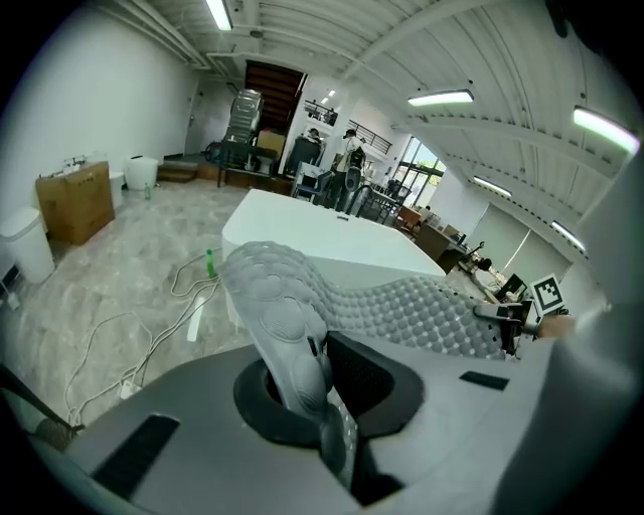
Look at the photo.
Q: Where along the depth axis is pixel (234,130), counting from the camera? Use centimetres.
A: Pixel (234,130) sits about 221.0 centimetres away.
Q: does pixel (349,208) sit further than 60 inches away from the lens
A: no
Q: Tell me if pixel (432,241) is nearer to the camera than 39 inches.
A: no
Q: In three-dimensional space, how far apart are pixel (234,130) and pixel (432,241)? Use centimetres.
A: I get 395.7 centimetres.
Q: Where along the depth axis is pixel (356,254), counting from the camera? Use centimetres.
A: Roughly 69.8 centimetres from the viewpoint.
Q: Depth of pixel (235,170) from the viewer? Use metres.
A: 2.345 metres.
